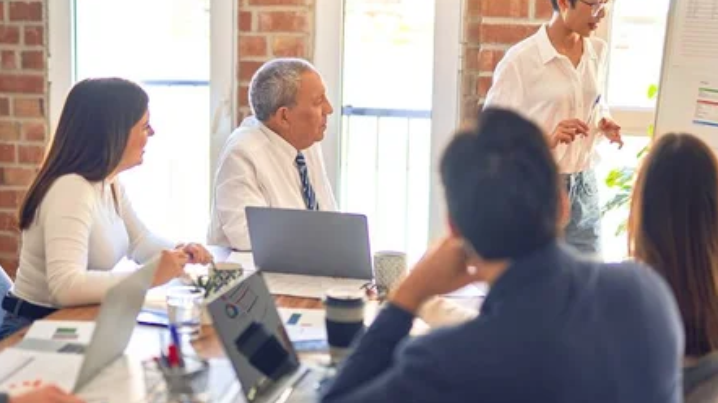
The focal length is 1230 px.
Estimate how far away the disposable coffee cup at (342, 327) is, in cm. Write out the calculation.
Edge pixels: (338, 290), (338, 364)
Real span ≈ 13.9 cm
Span in the image = 364 - 290 = 74 px
Depth = focal length × real span / span in the image = 1230 × 13.9 / 74 = 231.0 cm
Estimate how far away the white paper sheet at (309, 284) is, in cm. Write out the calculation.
Edge pixels: (266, 284), (365, 291)
Real span ≈ 22.8 cm
Span in the image = √((365 - 266)² + (291 - 284)²) = 99 px
Depth = focal length × real span / span in the image = 1230 × 22.8 / 99 = 283.3 cm
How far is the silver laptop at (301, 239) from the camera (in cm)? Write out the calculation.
Edge pixels: (250, 239), (371, 249)
Real span ≈ 28.4 cm
Span in the image = √((371 - 250)² + (249 - 239)²) = 121 px
Depth = focal length × real span / span in the image = 1230 × 28.4 / 121 = 288.7 cm
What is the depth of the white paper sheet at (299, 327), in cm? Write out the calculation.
Edge pixels: (278, 313), (324, 313)
Real span ≈ 9.3 cm
Span in the image = 324 - 278 = 46 px
Depth = focal length × real span / span in the image = 1230 × 9.3 / 46 = 248.7 cm
